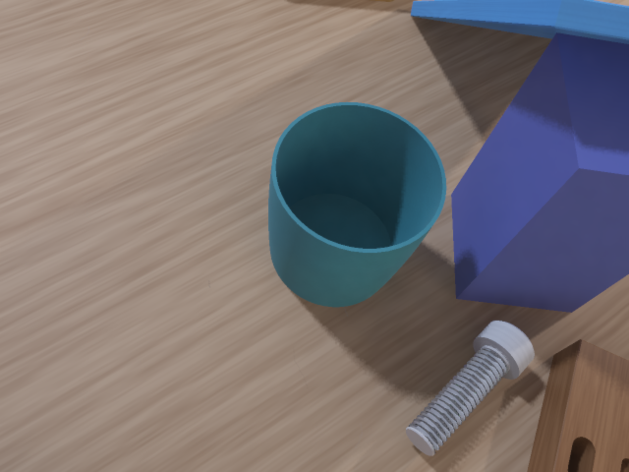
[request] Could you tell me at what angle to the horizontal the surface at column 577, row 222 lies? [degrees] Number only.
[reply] 90
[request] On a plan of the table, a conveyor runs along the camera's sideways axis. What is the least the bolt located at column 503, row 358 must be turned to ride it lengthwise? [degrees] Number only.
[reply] 44
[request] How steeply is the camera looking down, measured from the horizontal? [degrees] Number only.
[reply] 62
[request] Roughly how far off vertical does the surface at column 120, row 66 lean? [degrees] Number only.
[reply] 90
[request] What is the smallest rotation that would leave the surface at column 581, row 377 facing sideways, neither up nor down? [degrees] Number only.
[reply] 90
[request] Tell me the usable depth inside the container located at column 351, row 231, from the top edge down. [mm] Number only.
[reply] 67
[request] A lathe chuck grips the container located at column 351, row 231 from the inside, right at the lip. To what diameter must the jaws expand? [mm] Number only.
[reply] 68
